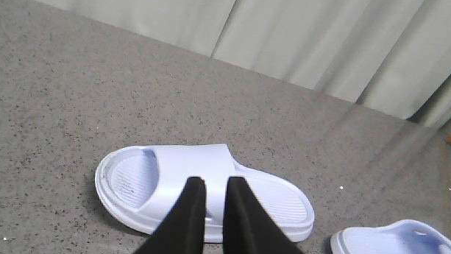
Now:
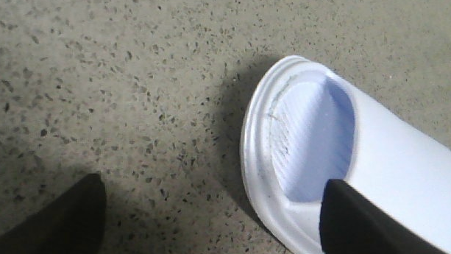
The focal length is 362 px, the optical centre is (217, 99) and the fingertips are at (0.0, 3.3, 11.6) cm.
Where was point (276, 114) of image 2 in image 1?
[113, 177]
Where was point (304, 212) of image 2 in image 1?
[145, 207]
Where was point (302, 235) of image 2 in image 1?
[151, 220]
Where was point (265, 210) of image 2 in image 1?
[127, 219]
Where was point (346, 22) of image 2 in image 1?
[157, 121]
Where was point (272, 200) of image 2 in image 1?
[128, 212]
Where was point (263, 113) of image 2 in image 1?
[100, 178]
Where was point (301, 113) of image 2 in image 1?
[135, 172]
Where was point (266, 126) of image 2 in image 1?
[105, 182]
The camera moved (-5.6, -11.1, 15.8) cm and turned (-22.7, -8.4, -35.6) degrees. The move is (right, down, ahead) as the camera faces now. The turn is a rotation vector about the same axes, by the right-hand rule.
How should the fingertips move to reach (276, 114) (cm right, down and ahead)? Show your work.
Match in image 1: (113, 177)
Lens distortion: small
Corrected for the turn = (113, 177) rotated by (22.7, 8.4, 35.6) degrees = (182, -19)
Disparity in y = -19 − 114 = -133 px
Pixels from centre = -19 − 99 = -118 px
Depth = (focal length × move down − pixels from centre × move ahead) ÷ disparity = (362 × (-11.1) − (-118) × 15.8) ÷ (-133) = (-4018.2 − (-1864.4)) ÷ (-133) = -2153.8 ÷ (-133) = 16.2 cm
Right of the camera = (x − centre x) × depth ÷ focal length = (276 − 217) × 16.2 ÷ 362 = 2.6 cm
Down from the camera = (y − centre y) × depth ÷ focal length = (114 − 99) × 16.2 ÷ 362 = 0.7 cm
Offset = (right, down, depth) − fingertips = (2.6, 0.7, 16.2) − (0.0, 3.3, 11.6) = (2.6, -2.6, 4.6) cm
Between the fingers? no
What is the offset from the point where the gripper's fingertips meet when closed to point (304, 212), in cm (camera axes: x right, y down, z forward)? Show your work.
Match in image 1: (145, 207)
Lens distortion: small
Corrected for the turn = (145, 207) rotated by (22.7, 8.4, 35.6) degrees = (193, 25)
Disparity in y = 25 − 212 = -187 px
Pixels from centre = 25 − 99 = -74 px
Depth = (focal length × move down − pixels from centre × move ahead) ÷ disparity = (362 × (-11.1) − (-74) × 15.8) ÷ (-187) = (-4018.2 − (-1169.2)) ÷ (-187) = -2849 ÷ (-187) = 15.2 cm
Right of the camera = (x − centre x) × depth ÷ focal length = (304 − 217) × 15.2 ÷ 362 = 3.7 cm
Down from the camera = (y − centre y) × depth ÷ focal length = (212 − 99) × 15.2 ÷ 362 = 4.7 cm
Offset = (right, down, depth) − fingertips = (3.7, 4.7, 15.2) − (0.0, 3.3, 11.6) = (3.7, 1.4, 3.6) cm
Between the fingers? no
